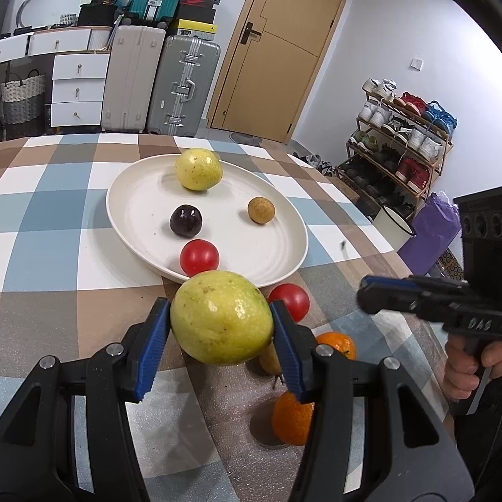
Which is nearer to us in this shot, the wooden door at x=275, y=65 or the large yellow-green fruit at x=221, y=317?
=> large yellow-green fruit
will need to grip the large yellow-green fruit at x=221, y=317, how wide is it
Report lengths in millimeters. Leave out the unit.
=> 47
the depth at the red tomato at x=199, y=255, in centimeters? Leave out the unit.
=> 16.3
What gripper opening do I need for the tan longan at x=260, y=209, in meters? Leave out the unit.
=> 0.031
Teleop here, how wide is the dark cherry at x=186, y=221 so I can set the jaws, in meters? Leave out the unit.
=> 0.027
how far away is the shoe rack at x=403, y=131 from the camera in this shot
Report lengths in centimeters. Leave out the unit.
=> 97.6
